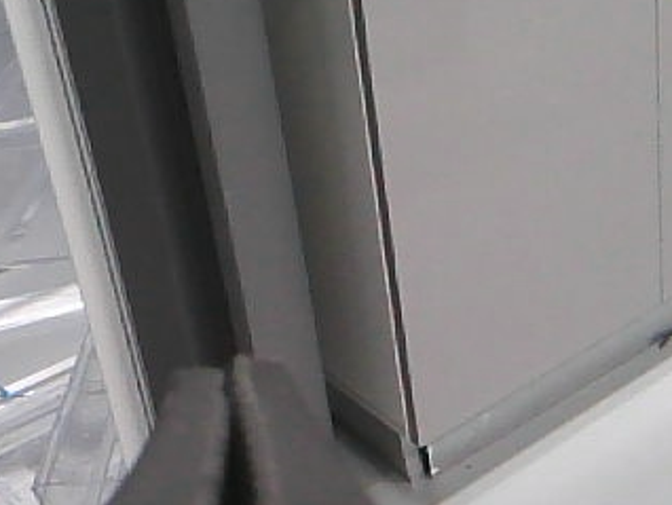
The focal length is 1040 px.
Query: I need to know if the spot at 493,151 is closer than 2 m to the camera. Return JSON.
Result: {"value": true}
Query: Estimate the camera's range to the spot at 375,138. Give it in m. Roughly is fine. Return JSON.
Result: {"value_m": 1.2}
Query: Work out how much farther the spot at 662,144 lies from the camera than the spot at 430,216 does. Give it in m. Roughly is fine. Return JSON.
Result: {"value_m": 0.2}
